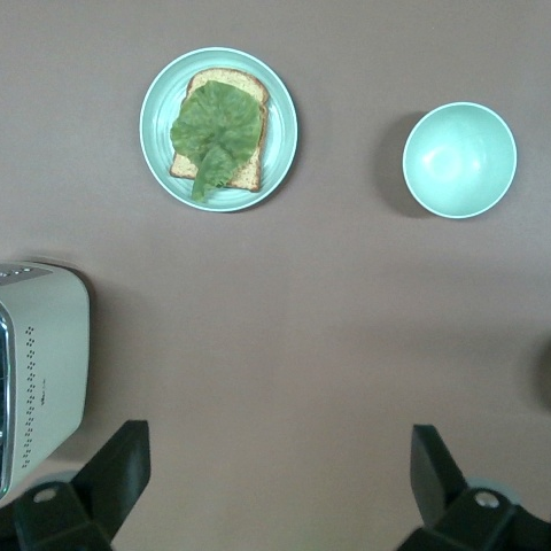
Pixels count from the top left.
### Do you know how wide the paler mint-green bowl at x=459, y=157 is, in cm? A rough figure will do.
13 cm

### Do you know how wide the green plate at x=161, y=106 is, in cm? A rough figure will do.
20 cm

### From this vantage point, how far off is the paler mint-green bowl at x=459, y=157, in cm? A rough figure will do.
57 cm

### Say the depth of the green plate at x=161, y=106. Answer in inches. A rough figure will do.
22 in

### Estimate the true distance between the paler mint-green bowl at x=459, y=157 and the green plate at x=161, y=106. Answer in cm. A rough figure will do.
39 cm

